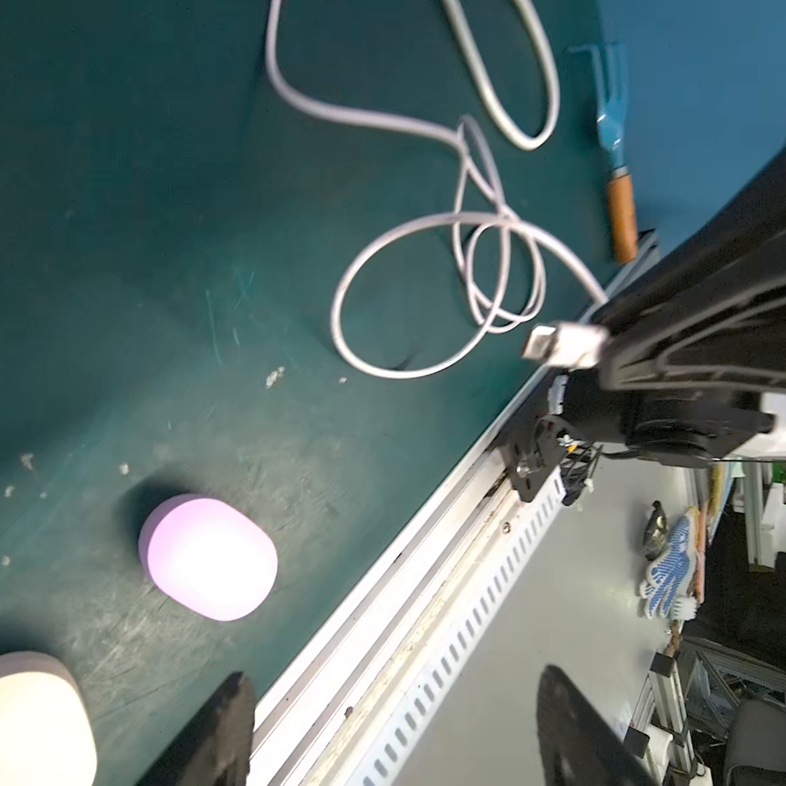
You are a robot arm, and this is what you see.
What's the horizontal offset of the pink charger block from the tool tip in this view?
Left by 77 millimetres

Looking at this photo, what's the depth of the pink charger block?
Approximately 183 millimetres

